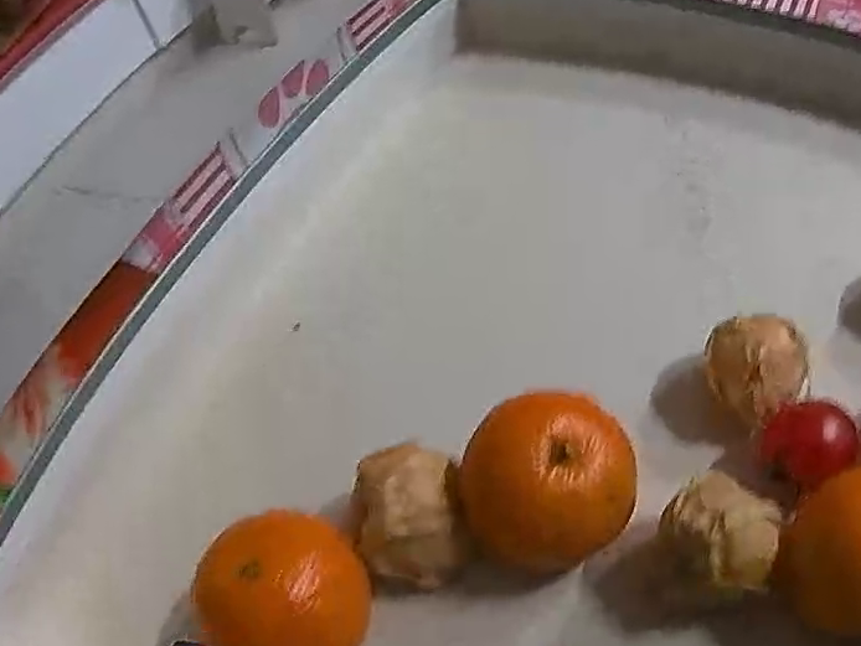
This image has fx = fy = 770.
Turn the picture a full 360 degrees. Is the orange seen at [279, 587] now to the right or left of the red fruit seen at [810, 440]?

Left.

If you trim the photo inward from its left edge, which gets cut off first, the orange seen at [279, 587] or the red fruit seen at [810, 440]?

The orange.

